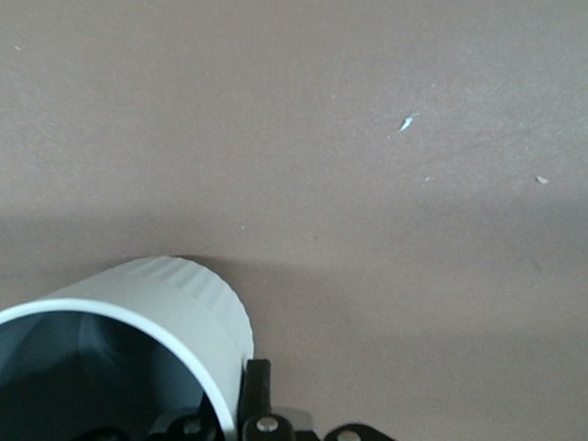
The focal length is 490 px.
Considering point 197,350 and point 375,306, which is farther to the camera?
point 375,306

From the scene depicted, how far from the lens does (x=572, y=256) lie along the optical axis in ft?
0.730

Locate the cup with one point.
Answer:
(137, 313)

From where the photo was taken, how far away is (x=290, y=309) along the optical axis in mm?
218

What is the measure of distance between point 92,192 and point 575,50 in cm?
21.8

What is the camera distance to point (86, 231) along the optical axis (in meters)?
0.210

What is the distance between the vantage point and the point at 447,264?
0.220m

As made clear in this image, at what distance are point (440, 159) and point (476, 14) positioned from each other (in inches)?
2.51

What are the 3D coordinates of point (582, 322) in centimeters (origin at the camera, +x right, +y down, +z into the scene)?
(12.9, 4.5, 22.6)

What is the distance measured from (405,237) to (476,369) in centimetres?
6.9

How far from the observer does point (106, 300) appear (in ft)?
0.418

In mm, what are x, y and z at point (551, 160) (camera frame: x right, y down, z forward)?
(113, -26, 218)

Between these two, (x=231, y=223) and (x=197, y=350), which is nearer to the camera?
(x=197, y=350)

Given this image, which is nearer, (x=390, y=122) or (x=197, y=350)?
(x=197, y=350)

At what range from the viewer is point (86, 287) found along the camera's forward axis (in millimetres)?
143

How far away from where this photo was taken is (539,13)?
212mm

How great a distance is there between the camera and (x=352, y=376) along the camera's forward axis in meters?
0.223

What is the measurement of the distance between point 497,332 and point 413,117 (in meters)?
0.103
